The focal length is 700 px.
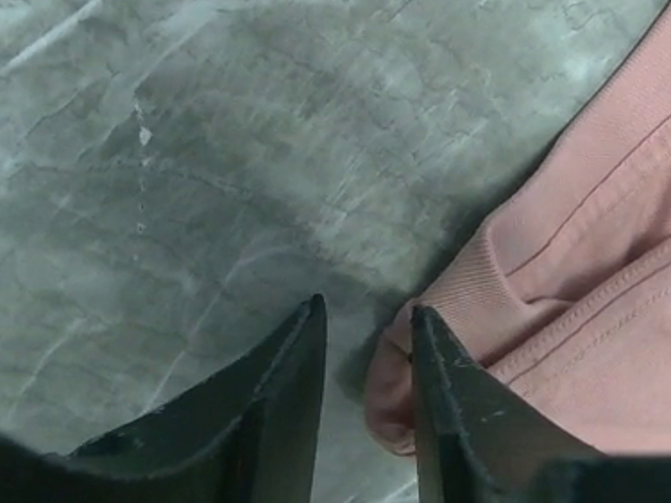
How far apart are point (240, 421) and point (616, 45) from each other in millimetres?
123

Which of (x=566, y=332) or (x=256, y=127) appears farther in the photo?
(x=566, y=332)

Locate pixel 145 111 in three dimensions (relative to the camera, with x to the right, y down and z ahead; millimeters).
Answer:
(-34, -25, 127)

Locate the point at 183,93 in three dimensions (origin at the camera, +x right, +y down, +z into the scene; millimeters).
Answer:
(-27, -28, 128)

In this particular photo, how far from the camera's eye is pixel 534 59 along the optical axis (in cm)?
15.0

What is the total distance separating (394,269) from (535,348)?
38mm

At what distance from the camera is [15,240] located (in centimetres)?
12.7

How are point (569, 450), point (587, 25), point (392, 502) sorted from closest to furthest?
point (569, 450) < point (587, 25) < point (392, 502)

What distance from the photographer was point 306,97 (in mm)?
136

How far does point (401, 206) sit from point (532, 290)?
0.04 metres

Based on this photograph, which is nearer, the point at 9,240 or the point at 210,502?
the point at 210,502

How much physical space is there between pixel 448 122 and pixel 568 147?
0.104 ft

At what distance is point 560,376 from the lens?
16.5 centimetres

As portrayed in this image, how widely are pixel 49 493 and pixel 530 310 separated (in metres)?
0.13

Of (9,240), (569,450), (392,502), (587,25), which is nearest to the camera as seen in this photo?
(569,450)

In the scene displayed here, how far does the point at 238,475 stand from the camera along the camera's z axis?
9.0 cm

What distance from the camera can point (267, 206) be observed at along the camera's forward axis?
0.464 feet

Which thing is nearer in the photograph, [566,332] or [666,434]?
[566,332]

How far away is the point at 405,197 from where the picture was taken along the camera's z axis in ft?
0.50

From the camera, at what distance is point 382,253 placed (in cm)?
15.4

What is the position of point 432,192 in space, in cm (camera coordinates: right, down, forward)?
(2.1, -1.3, 15.3)

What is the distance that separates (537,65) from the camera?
0.495 ft

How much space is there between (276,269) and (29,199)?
4.8 centimetres
